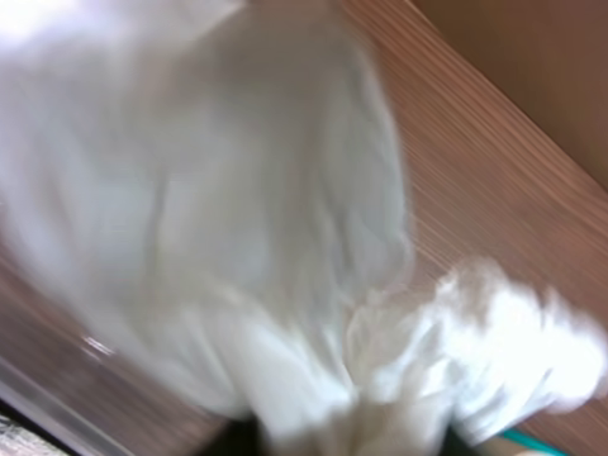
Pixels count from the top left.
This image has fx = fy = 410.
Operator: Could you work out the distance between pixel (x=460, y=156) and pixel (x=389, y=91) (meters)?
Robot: 0.084m.
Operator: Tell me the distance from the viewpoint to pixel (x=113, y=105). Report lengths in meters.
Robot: 0.318m.
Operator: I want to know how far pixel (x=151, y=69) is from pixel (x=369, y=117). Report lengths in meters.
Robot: 0.175m.
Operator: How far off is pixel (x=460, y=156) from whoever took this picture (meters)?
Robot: 0.351m.
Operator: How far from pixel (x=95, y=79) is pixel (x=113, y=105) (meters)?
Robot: 0.024m.
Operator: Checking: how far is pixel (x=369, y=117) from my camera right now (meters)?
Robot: 0.345m.
